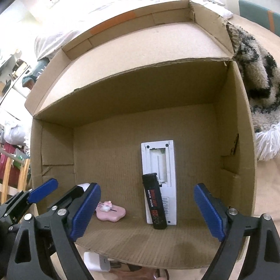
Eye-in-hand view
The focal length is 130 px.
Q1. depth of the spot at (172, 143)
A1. 16.4 cm

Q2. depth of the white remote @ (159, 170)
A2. 17.2 cm

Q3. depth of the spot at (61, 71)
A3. 22.6 cm

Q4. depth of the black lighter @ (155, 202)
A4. 15.3 cm

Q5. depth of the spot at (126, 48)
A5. 13.7 cm

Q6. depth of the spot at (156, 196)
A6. 15.4 cm

